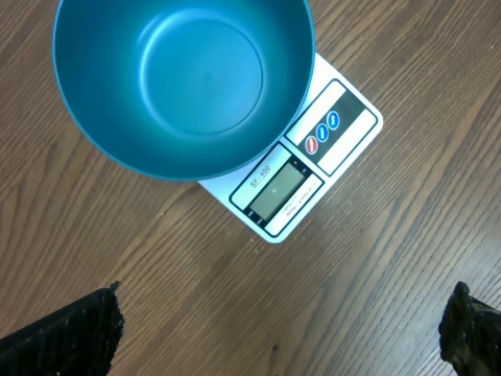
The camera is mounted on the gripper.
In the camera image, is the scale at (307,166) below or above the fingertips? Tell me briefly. The scale at (307,166) appears above the fingertips in the camera image.
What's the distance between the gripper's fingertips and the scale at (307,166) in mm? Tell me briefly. approx 211 millimetres
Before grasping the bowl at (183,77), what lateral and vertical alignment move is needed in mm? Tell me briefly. Jog 85 millimetres left and 32 millimetres up.
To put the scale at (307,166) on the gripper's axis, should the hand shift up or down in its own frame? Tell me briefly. It's down.
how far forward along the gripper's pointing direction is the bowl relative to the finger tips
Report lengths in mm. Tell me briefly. About 216 millimetres along the axis.
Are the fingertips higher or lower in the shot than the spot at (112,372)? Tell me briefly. The fingertips are higher in the shot.
